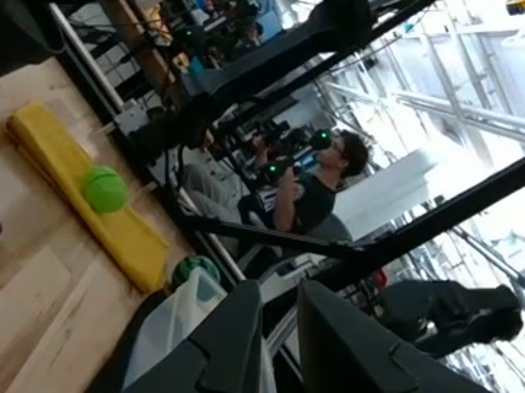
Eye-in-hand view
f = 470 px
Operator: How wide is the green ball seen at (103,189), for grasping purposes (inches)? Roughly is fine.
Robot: I'd estimate 2 in.
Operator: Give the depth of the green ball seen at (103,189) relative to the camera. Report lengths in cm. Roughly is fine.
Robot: 50 cm, roughly.
